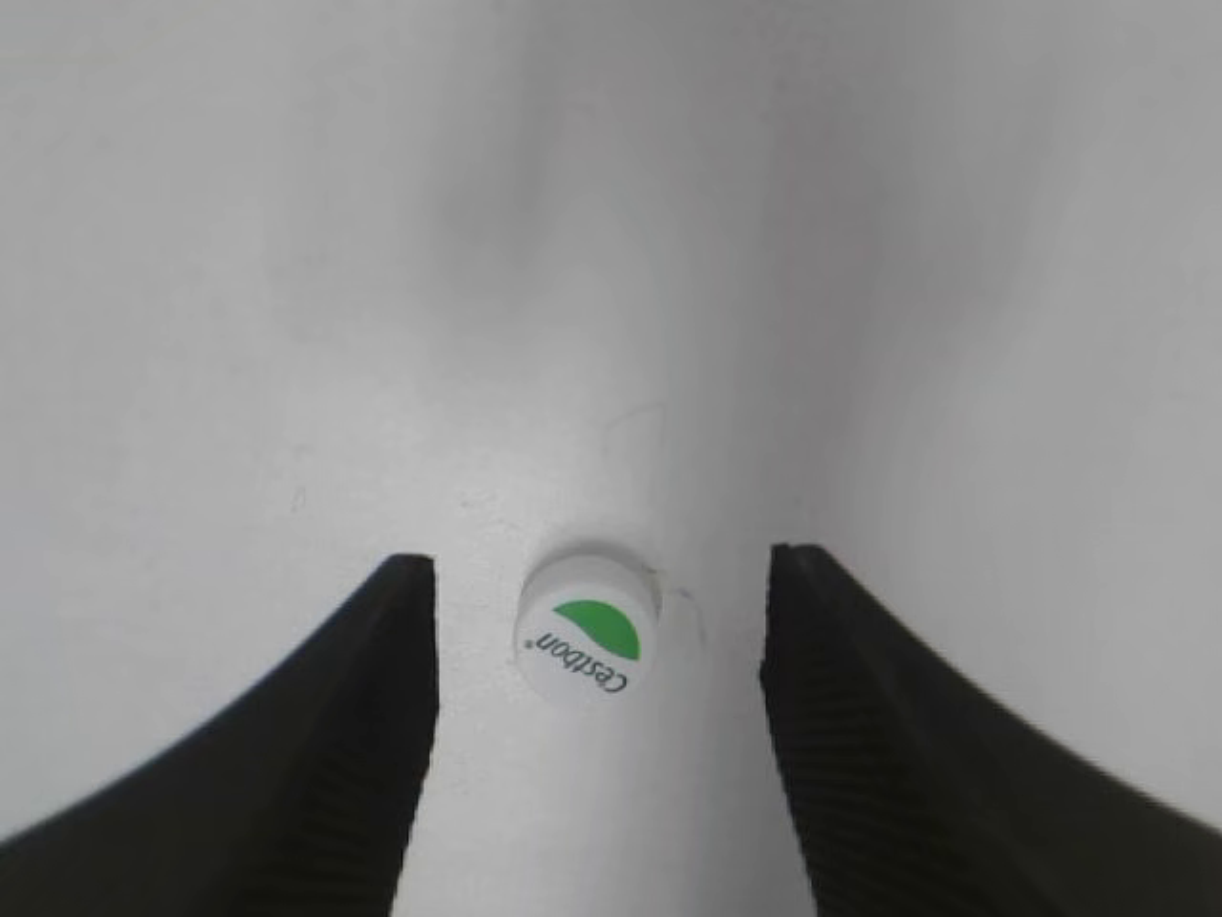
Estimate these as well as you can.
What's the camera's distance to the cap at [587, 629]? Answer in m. About 0.200 metres.
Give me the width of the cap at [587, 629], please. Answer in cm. Somewhere near 3.0 centimetres.
